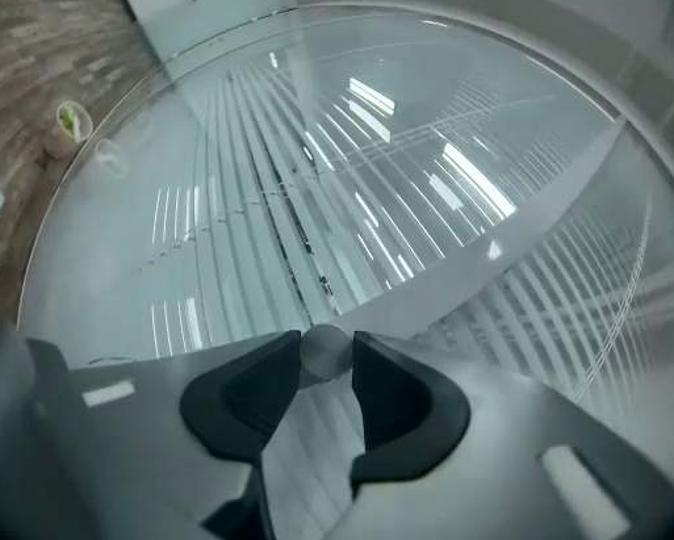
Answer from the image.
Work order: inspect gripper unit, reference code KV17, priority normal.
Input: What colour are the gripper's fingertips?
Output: Black
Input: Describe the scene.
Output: A two-jawed gripper with black fingertips is at a small round grey piece in front of a large, glossy curved surface. The surface is covered with bright streaks and striped reflections. At the left, a small container with something green in it sits by a brown wood-look floor.
Input: Tell me by how much the point at (x=340, y=135) is farther from the camera than the small round knob near (x=323, y=352). [cm] Return JSON.
Output: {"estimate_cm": 11}
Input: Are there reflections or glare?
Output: Yes, bright streaks on the glossy surface
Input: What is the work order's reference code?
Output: The reference code is KV17.
Input: Compared with the point at (x=221, y=202), is the point at (x=360, y=313) closer to the camera? Return JSON.
Output: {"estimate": true}
Input: What's the camera depth reading for the point at (x=417, y=91), in cm? Return JSON.
Output: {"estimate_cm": 23}
